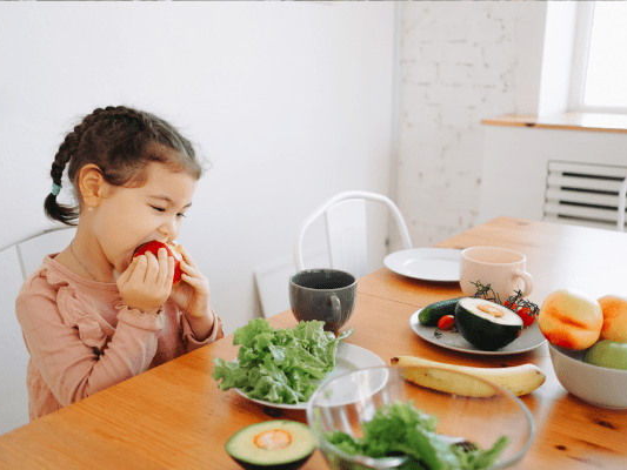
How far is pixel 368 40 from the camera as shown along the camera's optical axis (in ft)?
9.12

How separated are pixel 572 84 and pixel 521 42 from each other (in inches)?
17.0

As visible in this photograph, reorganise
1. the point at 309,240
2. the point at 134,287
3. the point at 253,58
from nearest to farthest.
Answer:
the point at 134,287, the point at 253,58, the point at 309,240

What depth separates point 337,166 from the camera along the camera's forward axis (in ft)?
9.03

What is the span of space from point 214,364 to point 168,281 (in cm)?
19

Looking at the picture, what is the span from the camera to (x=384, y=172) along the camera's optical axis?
3.09m

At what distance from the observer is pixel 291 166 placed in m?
2.50

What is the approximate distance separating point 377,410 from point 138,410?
0.34 metres

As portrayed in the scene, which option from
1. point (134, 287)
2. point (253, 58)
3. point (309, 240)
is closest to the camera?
point (134, 287)

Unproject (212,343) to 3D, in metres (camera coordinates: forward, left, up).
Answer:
(0.90, 0.16, -0.18)

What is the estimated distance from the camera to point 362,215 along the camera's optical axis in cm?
178

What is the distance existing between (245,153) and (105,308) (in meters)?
1.31

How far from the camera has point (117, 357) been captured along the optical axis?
2.91ft

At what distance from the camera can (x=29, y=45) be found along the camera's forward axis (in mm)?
1550

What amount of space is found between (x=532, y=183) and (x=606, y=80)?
73cm

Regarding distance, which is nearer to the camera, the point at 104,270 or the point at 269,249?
the point at 104,270

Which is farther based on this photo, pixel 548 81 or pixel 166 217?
pixel 548 81

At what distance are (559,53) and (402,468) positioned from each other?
107 inches

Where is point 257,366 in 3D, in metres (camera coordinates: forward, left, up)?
(0.72, 0.07, -0.17)

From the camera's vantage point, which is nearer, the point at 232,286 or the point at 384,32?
the point at 232,286

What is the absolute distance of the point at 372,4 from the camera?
2.75 meters

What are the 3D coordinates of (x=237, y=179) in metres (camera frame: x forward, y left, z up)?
(2.24, 0.31, 0.23)

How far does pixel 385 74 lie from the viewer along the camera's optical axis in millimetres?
2936
